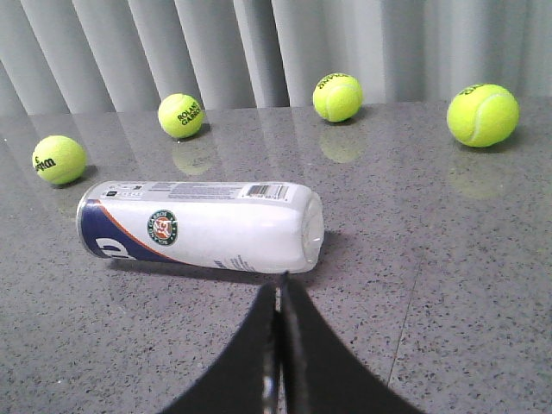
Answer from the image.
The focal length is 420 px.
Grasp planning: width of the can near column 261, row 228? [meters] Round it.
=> 0.07 m
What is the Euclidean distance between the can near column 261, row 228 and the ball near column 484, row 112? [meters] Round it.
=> 0.27 m
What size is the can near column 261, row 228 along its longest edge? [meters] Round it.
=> 0.22 m
